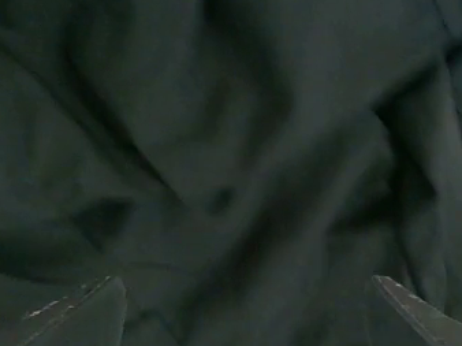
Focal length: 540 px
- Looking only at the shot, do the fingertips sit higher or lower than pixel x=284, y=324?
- The fingertips are higher in the shot.
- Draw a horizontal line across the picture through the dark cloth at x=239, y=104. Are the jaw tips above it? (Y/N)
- N.
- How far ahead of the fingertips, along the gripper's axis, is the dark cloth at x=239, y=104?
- 135 mm ahead.
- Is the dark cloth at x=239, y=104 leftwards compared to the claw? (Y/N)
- Y
